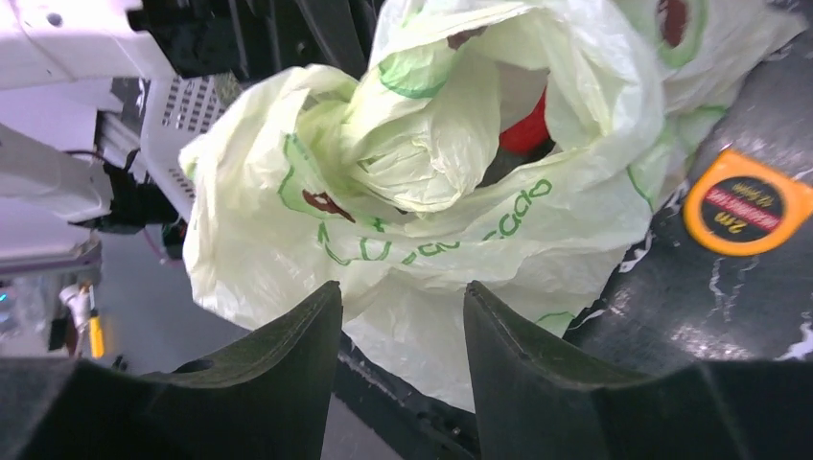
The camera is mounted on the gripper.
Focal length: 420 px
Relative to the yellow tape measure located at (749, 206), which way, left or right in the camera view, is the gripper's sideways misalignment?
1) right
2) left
2) left
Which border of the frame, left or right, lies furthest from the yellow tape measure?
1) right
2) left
2) left
